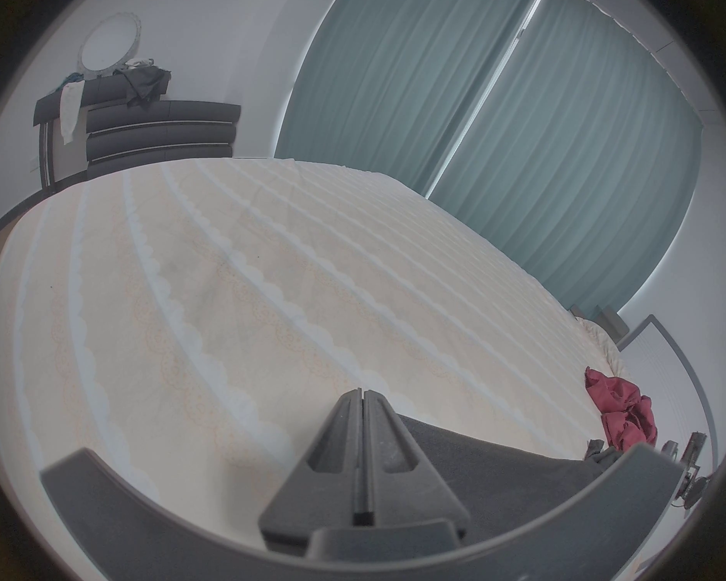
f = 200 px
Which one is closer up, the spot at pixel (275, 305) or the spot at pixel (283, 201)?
In the comparison between the spot at pixel (275, 305) and the spot at pixel (283, 201), the closer to the camera is the spot at pixel (275, 305).
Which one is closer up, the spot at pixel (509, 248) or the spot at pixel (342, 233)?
In the comparison between the spot at pixel (509, 248) and the spot at pixel (342, 233), the closer to the camera is the spot at pixel (342, 233).
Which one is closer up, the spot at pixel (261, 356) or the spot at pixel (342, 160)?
In the comparison between the spot at pixel (261, 356) and the spot at pixel (342, 160), the closer to the camera is the spot at pixel (261, 356).
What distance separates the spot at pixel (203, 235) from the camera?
The photo places the spot at pixel (203, 235) at a depth of 180 millimetres.
